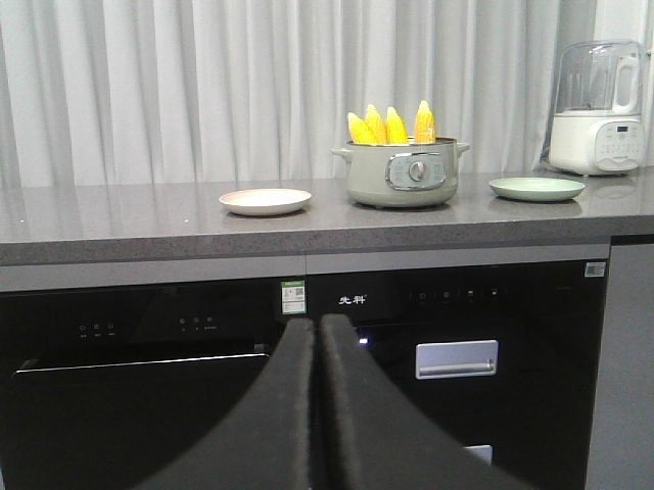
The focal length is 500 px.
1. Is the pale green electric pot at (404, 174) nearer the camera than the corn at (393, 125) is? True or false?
True.
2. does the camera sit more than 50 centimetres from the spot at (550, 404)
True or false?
True.
